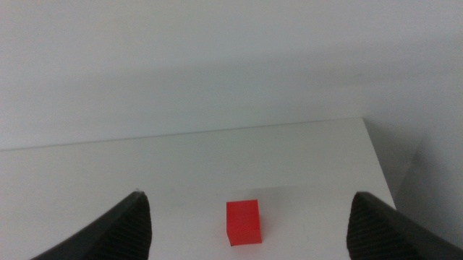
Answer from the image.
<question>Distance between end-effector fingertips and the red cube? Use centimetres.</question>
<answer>Close to 39.3 centimetres.</answer>
